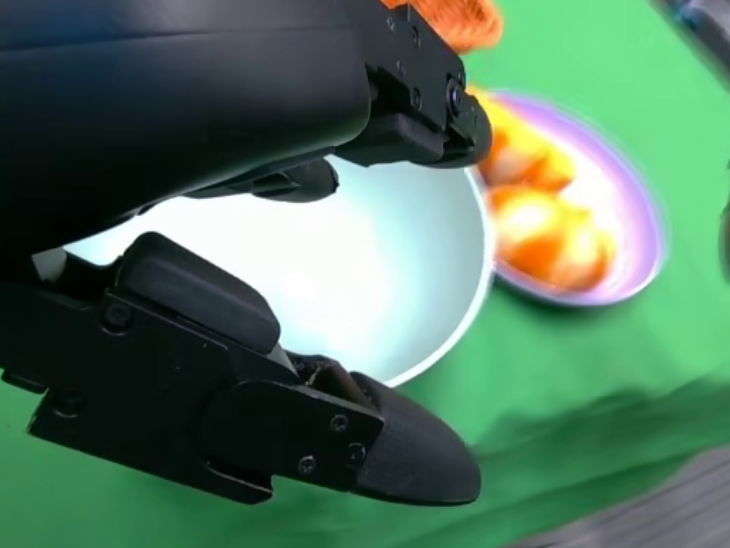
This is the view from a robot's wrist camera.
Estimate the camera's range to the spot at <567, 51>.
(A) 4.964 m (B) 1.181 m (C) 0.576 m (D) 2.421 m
(C) 0.576 m
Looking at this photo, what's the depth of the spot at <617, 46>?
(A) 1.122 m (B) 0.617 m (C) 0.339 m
(B) 0.617 m
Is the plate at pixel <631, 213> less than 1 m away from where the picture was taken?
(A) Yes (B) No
(A) Yes
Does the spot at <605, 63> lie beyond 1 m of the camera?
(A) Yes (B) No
(B) No
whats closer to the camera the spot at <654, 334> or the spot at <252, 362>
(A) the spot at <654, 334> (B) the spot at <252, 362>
(B) the spot at <252, 362>
